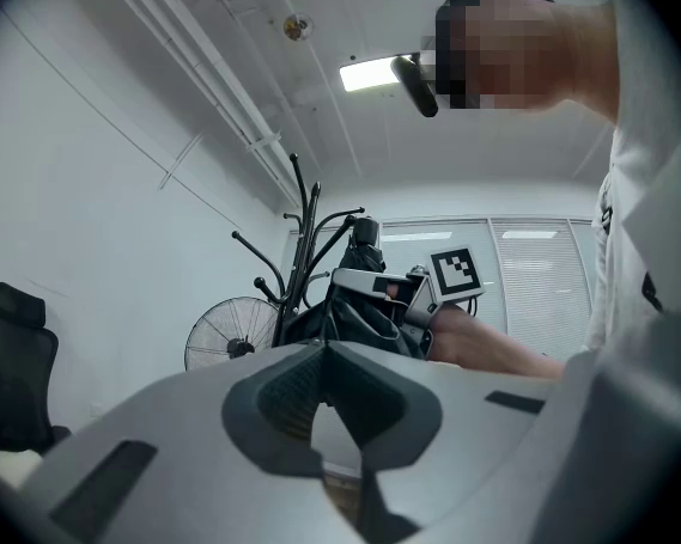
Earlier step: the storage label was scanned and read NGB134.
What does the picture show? A low, wide-angle view from a gripper shows a person reaching out beside a coat rack in an indoor room.
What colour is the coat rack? Black
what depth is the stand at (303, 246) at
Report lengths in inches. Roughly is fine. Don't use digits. Eighteen inches
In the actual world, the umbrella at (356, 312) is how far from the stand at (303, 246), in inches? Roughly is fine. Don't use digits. Eleven inches
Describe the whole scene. A person in a light top leans in from the right, with a gripper device carrying a square patterned marker near their arm. Behind it are a coat rack, a fan and dark fabric, with an office chair at the left edge. The room has pale walls, glass panels with blinds and a ceiling light.
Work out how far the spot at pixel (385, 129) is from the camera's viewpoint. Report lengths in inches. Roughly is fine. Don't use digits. Sixty inches
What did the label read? NGB134
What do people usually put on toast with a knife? Butter or jam
